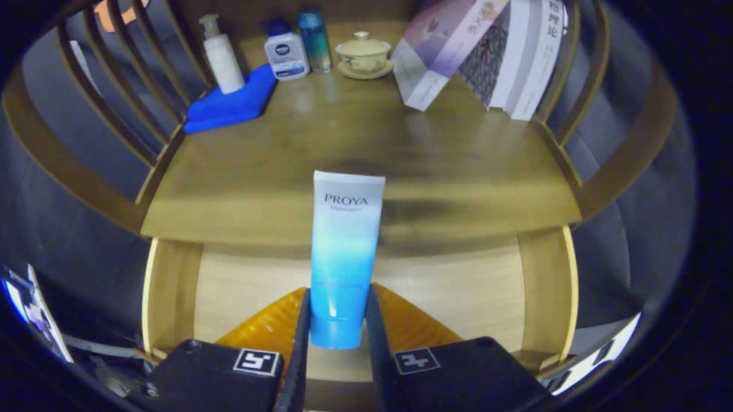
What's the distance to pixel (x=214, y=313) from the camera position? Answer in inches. around 10.1 in
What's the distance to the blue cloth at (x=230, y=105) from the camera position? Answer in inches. around 10.7 in
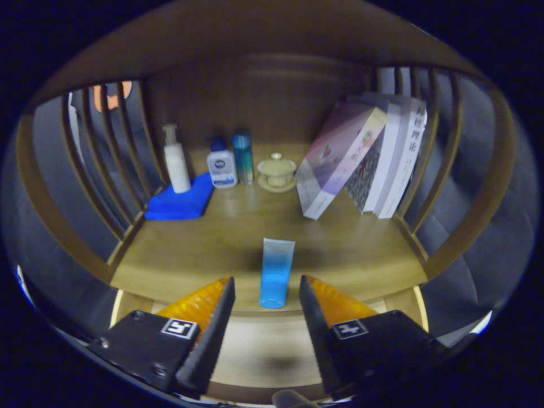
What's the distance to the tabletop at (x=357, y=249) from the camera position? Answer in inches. around 10.1 in
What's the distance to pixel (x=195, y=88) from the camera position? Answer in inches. around 11.3 in
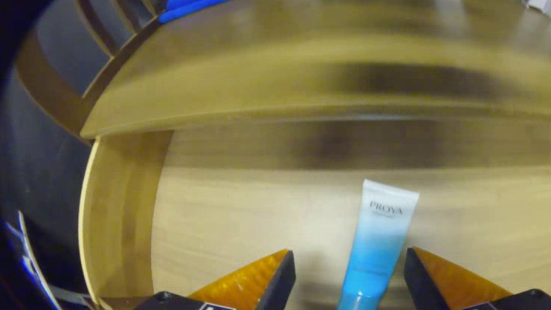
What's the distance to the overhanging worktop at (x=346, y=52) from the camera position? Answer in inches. around 4.4 in
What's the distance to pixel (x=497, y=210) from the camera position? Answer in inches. around 5.0 in
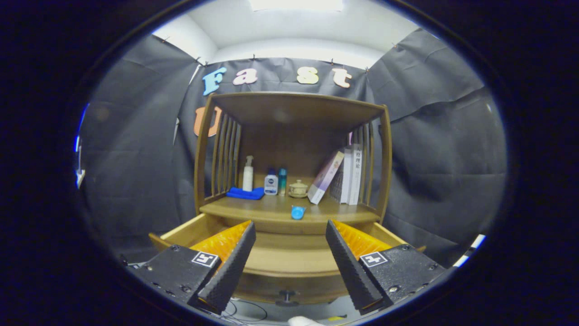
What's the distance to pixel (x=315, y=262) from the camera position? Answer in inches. around 11.2 in
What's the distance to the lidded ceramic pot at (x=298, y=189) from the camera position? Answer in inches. around 24.1 in
